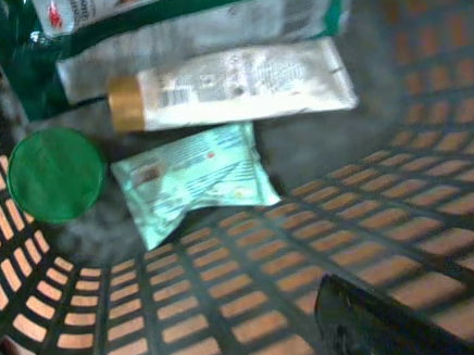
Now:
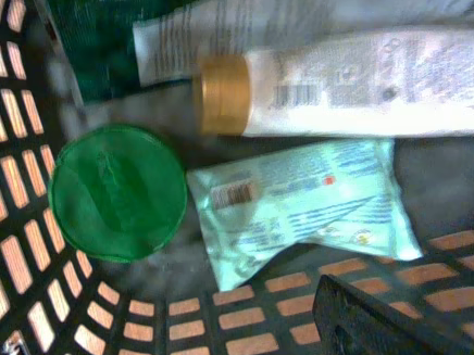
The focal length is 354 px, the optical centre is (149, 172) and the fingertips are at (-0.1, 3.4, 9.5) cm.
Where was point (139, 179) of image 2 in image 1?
[68, 160]
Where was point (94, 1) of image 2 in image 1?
[25, 48]
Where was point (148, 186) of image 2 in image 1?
[74, 164]
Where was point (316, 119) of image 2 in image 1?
[192, 113]
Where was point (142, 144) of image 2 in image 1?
[69, 139]
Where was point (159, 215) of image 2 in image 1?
[85, 184]
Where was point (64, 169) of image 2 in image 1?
[15, 162]
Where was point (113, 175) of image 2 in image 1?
[50, 161]
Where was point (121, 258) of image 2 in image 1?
[61, 219]
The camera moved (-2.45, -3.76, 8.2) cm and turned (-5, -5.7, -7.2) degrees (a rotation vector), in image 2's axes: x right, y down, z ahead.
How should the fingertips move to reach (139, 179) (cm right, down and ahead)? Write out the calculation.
Match in image 1: (68, 160)
Lens distortion: small
With the camera's turn undone = (68, 160) rotated by (5, 5.7, 7.2) degrees = (108, 122)
Disparity in y = 122 - 179 = -57 px
Pixels from centre = 122 - 172 = -50 px
Depth = (focal length · move down - pixels from centre · move ahead) / disparity = (354 · (-3.76) - (-50) · 8.2) / (-57) = (-1331.04 - (-410)) / (-57) = -921.04 / (-57) = 16.2 cm
Right of the camera = (x - centre x) · depth / focal length = (139 - 149) · 16.2 / 354 = -0.5 cm
Down from the camera = (y - centre y) · depth / focal length = (179 - 172) · 16.2 / 354 = 0.3 cm
Offset = (right, down, depth) - fingertips = (-0.5, 0.3, 16.2) - (-0.1, 3.4, 9.5) = (-0.4, -3.1, 6.7) cm
Is that point where the fingertips would close? no
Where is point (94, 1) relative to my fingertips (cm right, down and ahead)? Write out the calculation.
Match in image 1: (25, 48)
Lens distortion: small, but there's too little parallax to triangulate reliably
Depth ≈ 17.8 cm
Right of the camera = (x - centre x) · depth / focal length = (94 - 149) · 17.8 / 354 = -2.8 cm
Down from the camera = (y - centre y) · depth / focal length = (1 - 172) · 17.8 / 354 = -8.6 cm
Offset = (right, down, depth) - fingertips = (-2.8, -8.6, 17.8) - (-0.1, 3.4, 9.5) = (-2.7, -12.0, 8.3) cm
Is that point where the fingertips would close? no
